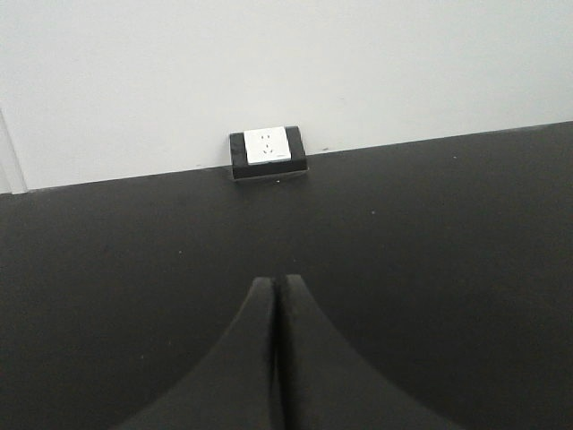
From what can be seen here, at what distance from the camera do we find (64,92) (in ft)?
2.738

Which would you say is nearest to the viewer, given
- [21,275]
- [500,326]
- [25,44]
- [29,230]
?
[500,326]

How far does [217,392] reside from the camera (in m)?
0.066

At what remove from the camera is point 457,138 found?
954 millimetres

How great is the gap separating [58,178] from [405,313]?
74.0cm

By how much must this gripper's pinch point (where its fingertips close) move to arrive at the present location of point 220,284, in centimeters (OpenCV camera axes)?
(-7.0, 8.0, 41.1)

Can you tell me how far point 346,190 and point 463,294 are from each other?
0.311 m

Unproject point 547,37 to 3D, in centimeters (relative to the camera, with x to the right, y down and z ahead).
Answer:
(55.1, -32.1, 90.9)

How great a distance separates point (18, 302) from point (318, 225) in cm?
39.9

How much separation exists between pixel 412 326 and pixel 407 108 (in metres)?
0.604

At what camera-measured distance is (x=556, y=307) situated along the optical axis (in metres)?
0.444

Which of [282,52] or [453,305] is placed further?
[282,52]

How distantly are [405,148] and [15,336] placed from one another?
2.469 ft

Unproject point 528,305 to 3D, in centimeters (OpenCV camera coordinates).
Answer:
(25.4, 11.4, 45.0)

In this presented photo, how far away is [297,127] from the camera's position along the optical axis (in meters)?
0.910

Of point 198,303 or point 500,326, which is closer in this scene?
point 500,326

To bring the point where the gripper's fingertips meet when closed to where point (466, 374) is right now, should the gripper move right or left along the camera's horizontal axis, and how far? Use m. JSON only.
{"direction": "right", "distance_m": 0.161}

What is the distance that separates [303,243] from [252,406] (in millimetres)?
544

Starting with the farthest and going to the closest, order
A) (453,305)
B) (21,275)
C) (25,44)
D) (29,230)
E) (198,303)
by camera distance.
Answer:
(25,44), (29,230), (21,275), (198,303), (453,305)

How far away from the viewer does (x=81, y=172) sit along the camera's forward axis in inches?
35.34

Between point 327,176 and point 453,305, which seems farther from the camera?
point 327,176

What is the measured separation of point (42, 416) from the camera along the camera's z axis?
375 mm

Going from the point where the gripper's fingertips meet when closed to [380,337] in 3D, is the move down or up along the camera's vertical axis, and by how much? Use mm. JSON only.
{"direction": "down", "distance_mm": 109}

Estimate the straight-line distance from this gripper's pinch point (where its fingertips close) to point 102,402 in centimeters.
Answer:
34.1

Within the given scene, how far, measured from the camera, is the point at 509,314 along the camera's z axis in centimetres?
44.0

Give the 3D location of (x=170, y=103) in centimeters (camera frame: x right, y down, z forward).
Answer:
(-21.3, -17.8, 86.9)

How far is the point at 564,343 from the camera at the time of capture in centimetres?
40.0
